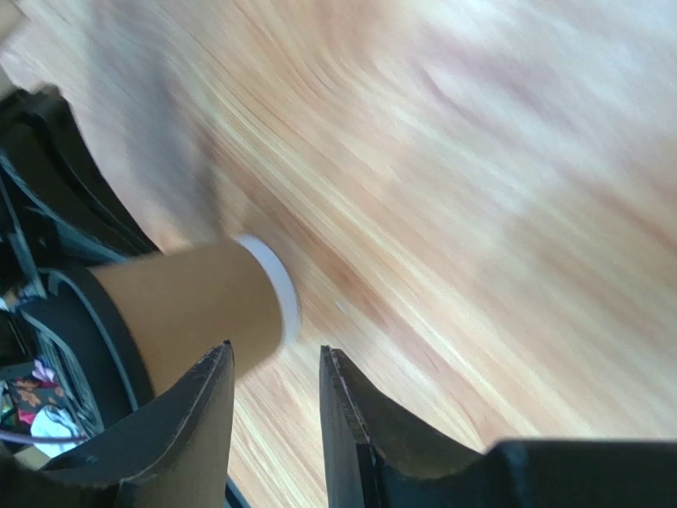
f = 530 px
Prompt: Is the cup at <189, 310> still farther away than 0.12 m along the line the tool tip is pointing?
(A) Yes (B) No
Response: B

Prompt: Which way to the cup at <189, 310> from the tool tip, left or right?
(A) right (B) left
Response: B

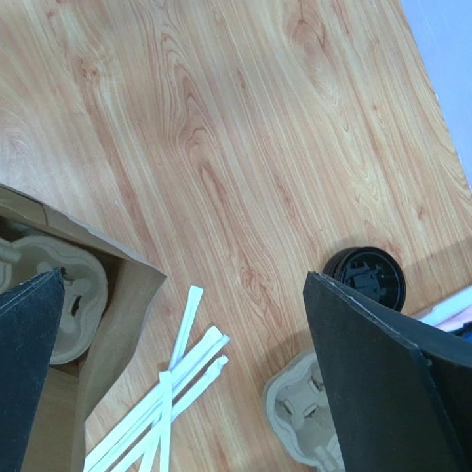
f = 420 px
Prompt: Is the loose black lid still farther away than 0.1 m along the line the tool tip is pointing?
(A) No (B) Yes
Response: B

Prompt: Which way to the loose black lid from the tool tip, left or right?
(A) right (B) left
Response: A

